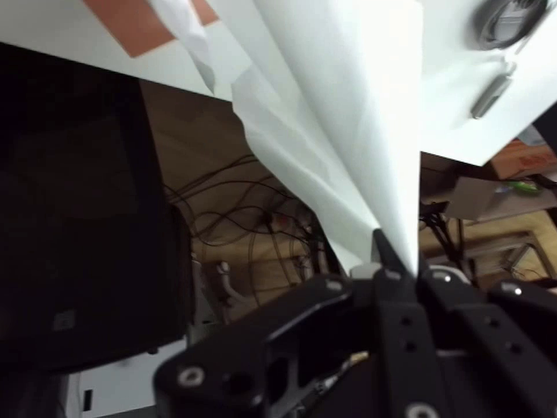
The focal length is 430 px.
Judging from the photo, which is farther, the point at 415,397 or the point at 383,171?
the point at 383,171

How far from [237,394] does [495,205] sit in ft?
9.075

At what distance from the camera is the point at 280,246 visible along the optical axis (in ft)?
6.773

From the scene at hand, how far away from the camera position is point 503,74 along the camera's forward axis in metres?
0.604

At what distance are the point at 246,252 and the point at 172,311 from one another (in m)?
1.434

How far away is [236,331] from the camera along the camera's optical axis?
100mm

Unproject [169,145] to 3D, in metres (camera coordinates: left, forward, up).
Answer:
(0.356, 1.448, 0.210)

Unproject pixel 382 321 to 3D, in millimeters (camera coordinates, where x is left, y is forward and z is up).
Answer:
(-24, 96, -26)

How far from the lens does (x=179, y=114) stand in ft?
4.430

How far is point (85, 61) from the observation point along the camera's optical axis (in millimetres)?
482

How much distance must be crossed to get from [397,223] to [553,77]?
668 mm

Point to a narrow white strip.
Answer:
(184, 29)

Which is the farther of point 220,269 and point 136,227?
point 220,269

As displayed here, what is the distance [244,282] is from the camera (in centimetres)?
223.3

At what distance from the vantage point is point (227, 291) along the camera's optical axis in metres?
2.029

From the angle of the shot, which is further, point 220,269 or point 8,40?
point 220,269

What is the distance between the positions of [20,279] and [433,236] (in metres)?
2.824

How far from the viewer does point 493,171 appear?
7.087 feet
